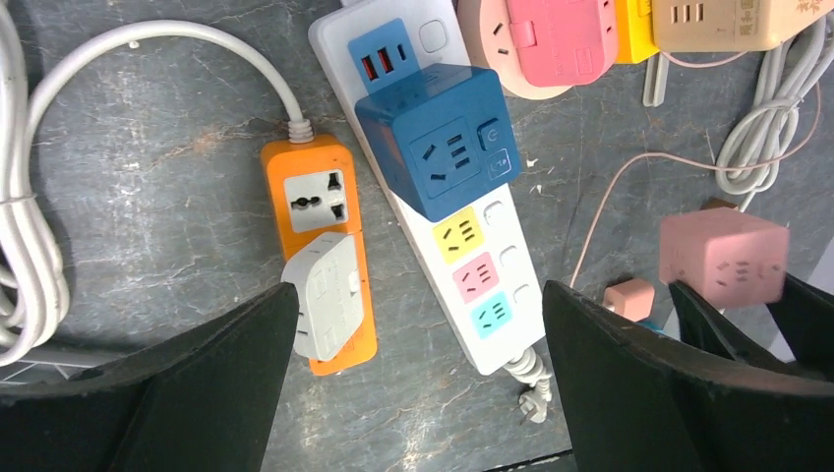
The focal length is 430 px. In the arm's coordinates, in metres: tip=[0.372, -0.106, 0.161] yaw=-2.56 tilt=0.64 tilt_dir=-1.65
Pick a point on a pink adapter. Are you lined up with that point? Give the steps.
Pink adapter: at (722, 246)
Where the gripper would land if lowered vertically: (335, 197)
Gap right in the picture ≈ 0.246 m
Gap up in the picture ≈ -0.046 m
Picture right, in the arm's axes = (cos(yaw), sin(yaw)) = (cos(-2.56), sin(-2.56)) = (-0.836, -0.549)
Picture up, in the arm's axes = (-sin(yaw), cos(yaw)) = (0.549, -0.836)
Move = gap right · picture right + gap up · picture up = 0.246 · (-0.836, -0.549) + (-0.046) · (0.549, -0.836) = (-0.231, -0.097) m
New position = tip + move = (0.372, -0.106) + (-0.231, -0.097) = (0.141, -0.203) m
Distance to move = √((-0.231)² + (-0.097)²) = 0.251 m
Lined up (within 0.02 m)? 0.251 ≥ 0.02, so no
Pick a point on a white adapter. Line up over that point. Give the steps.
White adapter: at (323, 269)
Where the gripper would land if lowered vertically: (335, 197)
Gap right in the picture ≈ -0.018 m
Gap up in the picture ≈ -0.027 m
Picture right, in the arm's axes = (cos(yaw), sin(yaw)) = (cos(-2.56), sin(-2.56)) = (-0.836, -0.549)
Picture up, in the arm's axes = (-sin(yaw), cos(yaw)) = (0.549, -0.836)
Move = gap right · picture right + gap up · picture up = -0.018 · (-0.836, -0.549) + (-0.027) · (0.549, -0.836) = (0.000, 0.032) m
New position = tip + move = (0.372, -0.106) + (0.000, 0.032) = (0.372, -0.074) m
Distance to move = √(0.000² + 0.032²) = 0.032 m
Already lined up (within 0.02 m)? 0.032 ≥ 0.02, so no
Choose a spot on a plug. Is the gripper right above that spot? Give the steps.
Plug: at (446, 162)
Where the gripper would land if lowered vertically: (335, 197)
Gap right in the picture ≈ 0.043 m
Gap up in the picture ≈ 0.028 m
Picture right, in the arm's axes = (cos(yaw), sin(yaw)) = (cos(-2.56), sin(-2.56)) = (-0.836, -0.549)
Picture up, in the arm's axes = (-sin(yaw), cos(yaw)) = (0.549, -0.836)
Move = gap right · picture right + gap up · picture up = 0.043 · (-0.836, -0.549) + 0.028 · (0.549, -0.836) = (-0.021, -0.047) m
New position = tip + move = (0.372, -0.106) + (-0.021, -0.047) = (0.351, -0.153) m
Distance to move = √((-0.021)² + (-0.047)²) = 0.051 m
Lined up (within 0.02 m)? 0.051 ≥ 0.02, so no
